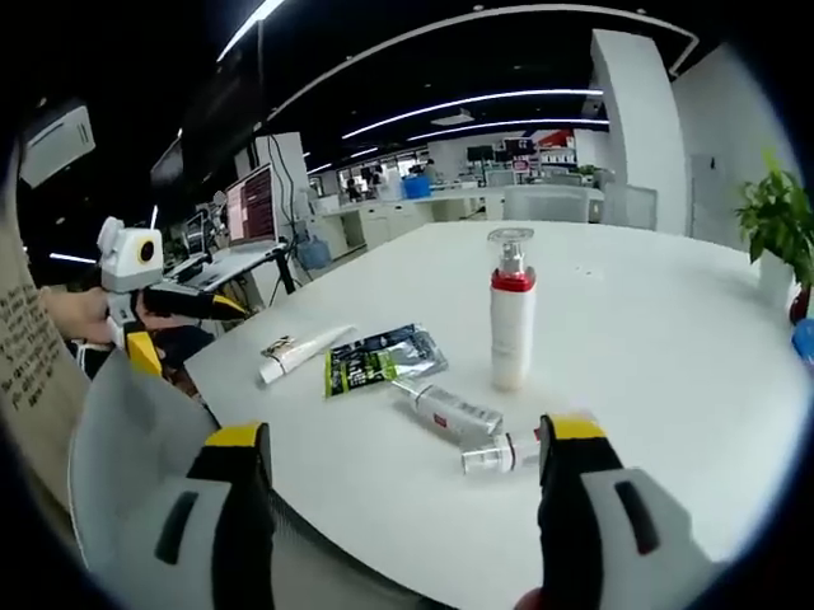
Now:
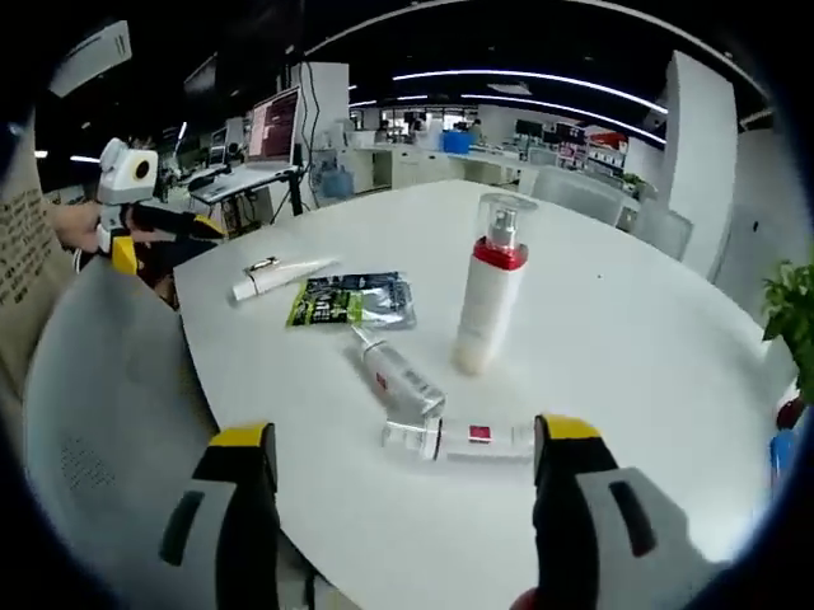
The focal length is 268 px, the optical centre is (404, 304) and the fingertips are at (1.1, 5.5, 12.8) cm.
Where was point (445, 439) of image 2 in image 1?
[517, 449]
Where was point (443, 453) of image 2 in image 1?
[519, 461]
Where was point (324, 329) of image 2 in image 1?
[365, 391]
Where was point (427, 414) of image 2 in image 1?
[493, 435]
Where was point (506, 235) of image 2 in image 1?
[515, 263]
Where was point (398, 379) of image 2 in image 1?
[457, 413]
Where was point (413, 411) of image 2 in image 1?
[479, 436]
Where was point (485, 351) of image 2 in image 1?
[519, 368]
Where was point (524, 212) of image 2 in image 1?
[526, 239]
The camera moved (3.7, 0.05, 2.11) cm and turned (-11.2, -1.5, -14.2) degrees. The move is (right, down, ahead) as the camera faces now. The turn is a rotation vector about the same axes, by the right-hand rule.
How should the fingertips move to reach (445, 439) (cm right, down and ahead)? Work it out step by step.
Match in image 1: (517, 449)
Lens distortion: too large to triangulate
Estimated depth ≈ 16.9 cm
Right of the camera ≈ 2.9 cm
Down from the camera ≈ 9.5 cm
Offset = (right, down, depth) - fingertips = (2.9, 9.5, 16.9) - (1.1, 5.5, 12.8) = (1.8, 4.0, 4.1) cm
Would the fingertips close on that exact spot? no
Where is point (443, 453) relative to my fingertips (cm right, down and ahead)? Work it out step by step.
Match in image 1: (519, 461)
Lens distortion: too large to triangulate
Estimated depth ≈ 16.7 cm
Right of the camera ≈ 2.7 cm
Down from the camera ≈ 10.6 cm
Offset = (right, down, depth) - fingertips = (2.7, 10.6, 16.7) - (1.1, 5.5, 12.8) = (1.6, 5.1, 3.9) cm
Would the fingertips close on that exact spot? no
